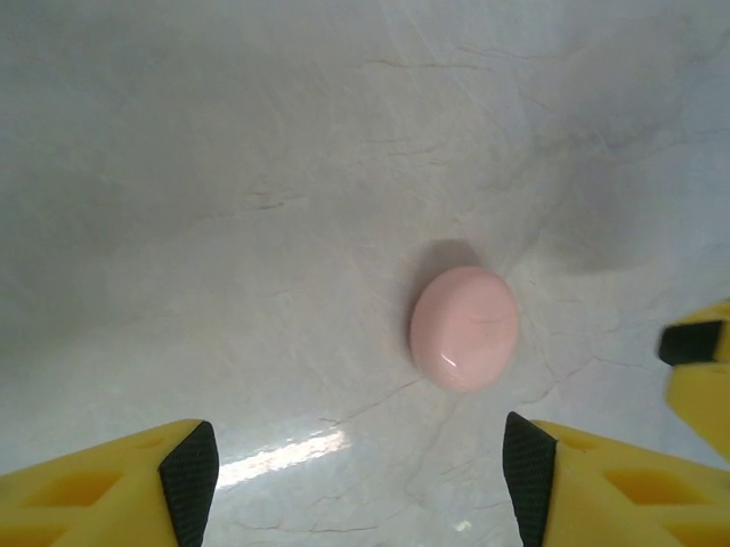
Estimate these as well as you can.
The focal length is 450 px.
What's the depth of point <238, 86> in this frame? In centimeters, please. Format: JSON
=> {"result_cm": 13.1}
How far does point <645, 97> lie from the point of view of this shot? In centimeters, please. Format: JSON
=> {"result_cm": 25.8}
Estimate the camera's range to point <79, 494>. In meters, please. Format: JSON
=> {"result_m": 0.071}
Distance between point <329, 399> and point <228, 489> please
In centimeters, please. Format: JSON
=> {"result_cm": 4.3}
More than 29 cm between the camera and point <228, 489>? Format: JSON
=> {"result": false}
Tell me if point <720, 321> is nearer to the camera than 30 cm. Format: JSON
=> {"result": true}
